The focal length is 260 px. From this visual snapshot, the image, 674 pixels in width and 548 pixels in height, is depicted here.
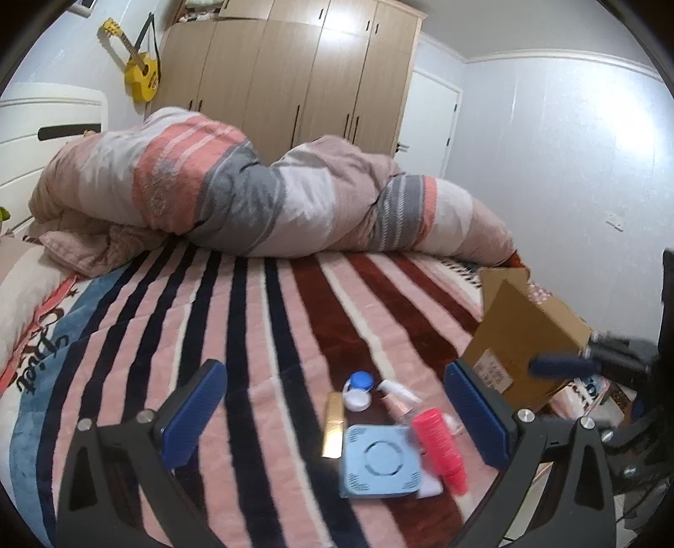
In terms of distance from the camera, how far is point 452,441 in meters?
0.21

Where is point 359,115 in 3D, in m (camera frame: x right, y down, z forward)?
(0.197, -1.404, 1.801)

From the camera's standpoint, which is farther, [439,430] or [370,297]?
[370,297]

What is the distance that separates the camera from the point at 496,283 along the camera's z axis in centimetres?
31.1

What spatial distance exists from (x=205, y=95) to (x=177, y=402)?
2.19 meters

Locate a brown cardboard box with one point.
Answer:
(526, 337)

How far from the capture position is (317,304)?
1.595 feet

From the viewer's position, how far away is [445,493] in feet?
0.65

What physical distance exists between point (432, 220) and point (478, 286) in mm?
239

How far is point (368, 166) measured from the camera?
692 millimetres

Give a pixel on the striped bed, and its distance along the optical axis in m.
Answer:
[261,320], 0.419 m

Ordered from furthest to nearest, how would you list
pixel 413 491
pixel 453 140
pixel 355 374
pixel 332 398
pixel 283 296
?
pixel 453 140, pixel 283 296, pixel 355 374, pixel 332 398, pixel 413 491

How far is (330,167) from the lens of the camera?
2.127ft

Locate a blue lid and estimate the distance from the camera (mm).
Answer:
[362, 380], 323 mm

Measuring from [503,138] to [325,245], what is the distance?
98.92 inches

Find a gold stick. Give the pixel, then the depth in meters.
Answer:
(332, 424), 0.266 meters

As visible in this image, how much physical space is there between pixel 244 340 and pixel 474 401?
13.66 inches

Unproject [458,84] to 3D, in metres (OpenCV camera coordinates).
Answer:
(1.504, -2.462, 2.176)

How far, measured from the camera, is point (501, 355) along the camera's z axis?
261 millimetres

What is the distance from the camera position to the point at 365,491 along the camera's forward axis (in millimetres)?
181

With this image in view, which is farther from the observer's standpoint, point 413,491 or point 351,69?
point 351,69

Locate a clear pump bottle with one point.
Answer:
(398, 398)

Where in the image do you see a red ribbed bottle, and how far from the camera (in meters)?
(440, 444), 0.211 meters
